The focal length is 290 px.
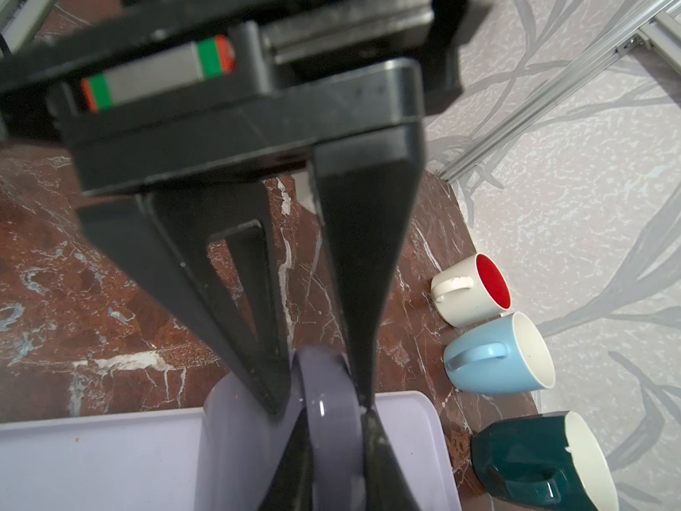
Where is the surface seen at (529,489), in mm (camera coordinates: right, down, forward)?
(168, 194, 257)

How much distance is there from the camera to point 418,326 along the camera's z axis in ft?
1.292

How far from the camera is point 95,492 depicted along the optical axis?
0.152m

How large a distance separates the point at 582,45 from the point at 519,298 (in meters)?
0.451

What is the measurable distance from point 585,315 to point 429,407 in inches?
14.89

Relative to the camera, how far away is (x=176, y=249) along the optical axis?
6.3cm

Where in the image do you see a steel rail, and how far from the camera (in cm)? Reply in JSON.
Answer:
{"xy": [152, 77], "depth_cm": 5.1}

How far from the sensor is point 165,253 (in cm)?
6.2

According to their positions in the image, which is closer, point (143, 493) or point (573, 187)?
point (143, 493)

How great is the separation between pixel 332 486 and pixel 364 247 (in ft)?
0.163

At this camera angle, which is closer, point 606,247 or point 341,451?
point 341,451

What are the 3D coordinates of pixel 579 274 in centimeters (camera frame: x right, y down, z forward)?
(42.8, 3.1, 52.5)

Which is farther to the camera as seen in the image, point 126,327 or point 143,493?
point 126,327

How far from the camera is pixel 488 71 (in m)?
0.555

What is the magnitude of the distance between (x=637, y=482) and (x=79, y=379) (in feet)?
2.258

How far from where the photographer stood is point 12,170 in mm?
192

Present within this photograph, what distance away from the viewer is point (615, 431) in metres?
0.455

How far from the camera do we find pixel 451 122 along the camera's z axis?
2.094ft
